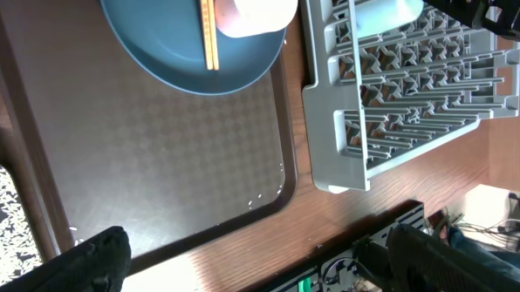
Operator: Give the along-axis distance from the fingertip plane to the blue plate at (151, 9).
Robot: Close to 0.26 meters.
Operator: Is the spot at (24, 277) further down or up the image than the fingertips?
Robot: The spot at (24, 277) is further down in the image.
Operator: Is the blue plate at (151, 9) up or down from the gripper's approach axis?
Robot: It's up.
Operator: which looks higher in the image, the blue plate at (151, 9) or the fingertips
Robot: In the image, the blue plate at (151, 9) appears higher than the fingertips.
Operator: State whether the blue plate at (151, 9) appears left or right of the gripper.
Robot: Going by the photo, left.
